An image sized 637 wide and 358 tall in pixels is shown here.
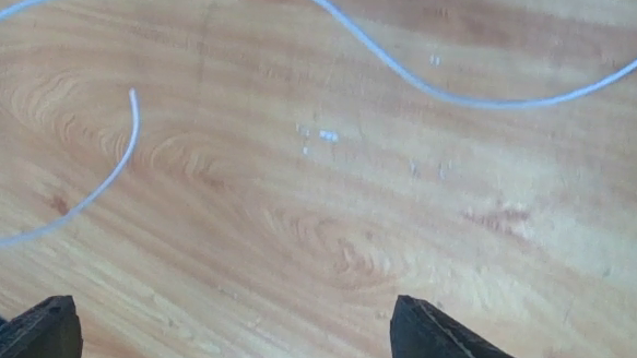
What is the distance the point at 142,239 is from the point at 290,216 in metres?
0.104

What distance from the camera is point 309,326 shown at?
1.036 feet

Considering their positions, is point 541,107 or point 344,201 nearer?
point 541,107

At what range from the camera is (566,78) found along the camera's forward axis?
231mm

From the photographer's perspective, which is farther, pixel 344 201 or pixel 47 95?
pixel 47 95

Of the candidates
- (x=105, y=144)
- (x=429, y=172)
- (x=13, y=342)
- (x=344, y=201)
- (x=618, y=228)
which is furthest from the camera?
(x=105, y=144)

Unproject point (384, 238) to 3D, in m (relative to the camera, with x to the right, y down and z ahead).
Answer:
(0.025, 0.024, 0.283)

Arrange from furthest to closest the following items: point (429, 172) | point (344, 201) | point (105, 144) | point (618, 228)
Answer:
point (105, 144) > point (344, 201) > point (429, 172) > point (618, 228)

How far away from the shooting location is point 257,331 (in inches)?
13.24

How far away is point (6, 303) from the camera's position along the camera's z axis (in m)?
0.476

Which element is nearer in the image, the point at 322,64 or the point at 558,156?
the point at 558,156

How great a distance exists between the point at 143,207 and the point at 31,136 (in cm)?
10.0

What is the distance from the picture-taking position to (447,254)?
269mm

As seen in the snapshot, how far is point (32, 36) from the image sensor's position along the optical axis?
1.247ft

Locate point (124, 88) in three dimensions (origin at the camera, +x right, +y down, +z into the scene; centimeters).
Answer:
(-9.8, -4.5, 34.8)

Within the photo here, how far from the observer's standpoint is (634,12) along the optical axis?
0.712ft

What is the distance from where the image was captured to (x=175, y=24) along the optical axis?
31.8 centimetres

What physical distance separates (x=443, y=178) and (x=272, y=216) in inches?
3.31

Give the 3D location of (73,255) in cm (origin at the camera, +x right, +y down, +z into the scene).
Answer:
(-14.9, 4.6, 41.1)

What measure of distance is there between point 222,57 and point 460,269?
13.4cm

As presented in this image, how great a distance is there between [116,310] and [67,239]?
0.053 m

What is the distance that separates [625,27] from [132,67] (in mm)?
218

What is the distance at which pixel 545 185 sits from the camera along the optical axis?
24.2cm
